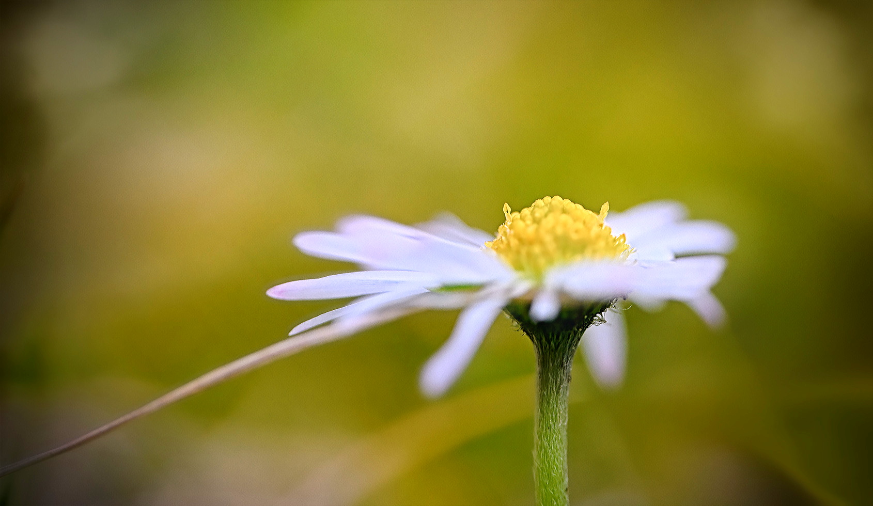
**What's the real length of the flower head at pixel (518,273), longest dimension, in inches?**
roughly 0.8 inches

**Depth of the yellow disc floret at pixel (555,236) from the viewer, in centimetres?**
roughly 3.7 centimetres

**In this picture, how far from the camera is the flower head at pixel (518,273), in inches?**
roughly 1.4 inches

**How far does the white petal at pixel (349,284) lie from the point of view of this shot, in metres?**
roughly 0.034 metres

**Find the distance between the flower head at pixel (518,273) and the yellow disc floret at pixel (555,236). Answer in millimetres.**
roughly 3 millimetres

